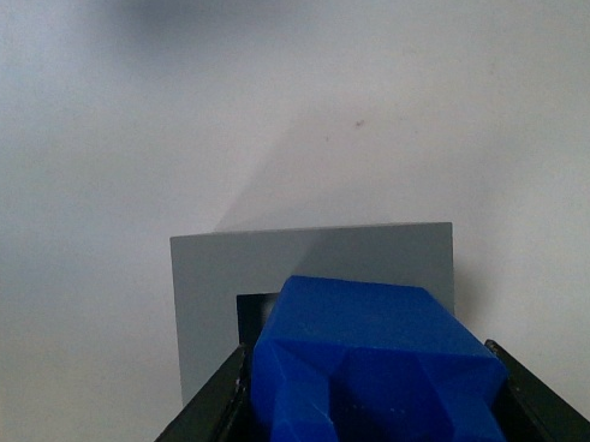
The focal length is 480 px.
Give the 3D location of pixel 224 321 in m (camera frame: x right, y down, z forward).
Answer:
(-0.022, 0.031, 0.148)

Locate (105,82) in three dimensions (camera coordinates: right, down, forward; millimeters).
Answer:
(-90, -66, 235)

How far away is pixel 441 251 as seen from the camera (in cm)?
15.0

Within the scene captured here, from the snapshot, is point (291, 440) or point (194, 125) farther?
point (194, 125)

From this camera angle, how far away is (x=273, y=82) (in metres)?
0.24

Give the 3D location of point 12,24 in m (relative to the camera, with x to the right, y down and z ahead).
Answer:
(-0.133, -0.092, 0.235)

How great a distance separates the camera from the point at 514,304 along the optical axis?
0.24 metres

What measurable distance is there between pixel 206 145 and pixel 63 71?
0.249 ft

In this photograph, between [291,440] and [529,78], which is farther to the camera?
[529,78]

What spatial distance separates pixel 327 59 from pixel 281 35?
0.98 inches

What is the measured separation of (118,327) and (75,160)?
3.25 inches

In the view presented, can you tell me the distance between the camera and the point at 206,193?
234 mm

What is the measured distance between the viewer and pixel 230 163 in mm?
235

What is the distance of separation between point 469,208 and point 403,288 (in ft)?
0.36

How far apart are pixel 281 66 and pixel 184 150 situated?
0.205ft

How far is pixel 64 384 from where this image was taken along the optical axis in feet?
0.75

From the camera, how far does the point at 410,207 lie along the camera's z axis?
0.773 ft

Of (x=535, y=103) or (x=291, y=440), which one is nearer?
(x=291, y=440)

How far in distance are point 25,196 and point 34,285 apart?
0.04 m

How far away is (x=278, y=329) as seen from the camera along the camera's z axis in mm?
86

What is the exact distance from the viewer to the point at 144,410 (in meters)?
0.23
